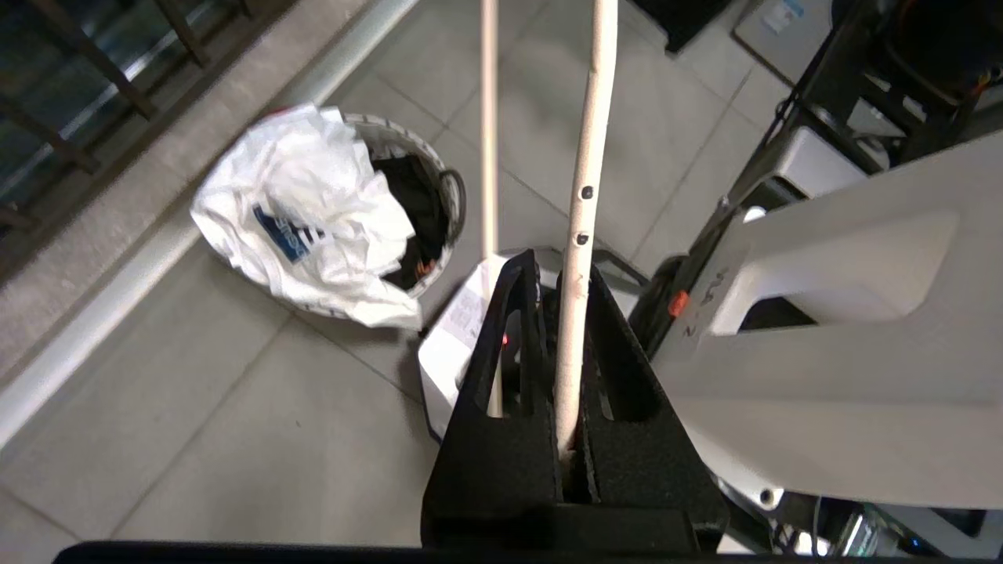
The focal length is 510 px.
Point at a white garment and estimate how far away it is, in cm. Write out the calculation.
Pixel: (298, 214)
Endpoints: (247, 130), (366, 325)
Size in pixels = √((366 - 247)² + (325 - 130)²) = 228 px
Physical size ≈ 37.4 cm
Depth = focal length × physical size / size in pixels = 510 × 37.4 / 228 = 83.7 cm
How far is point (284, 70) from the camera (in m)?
1.004
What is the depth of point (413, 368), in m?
1.256
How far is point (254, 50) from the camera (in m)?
0.991
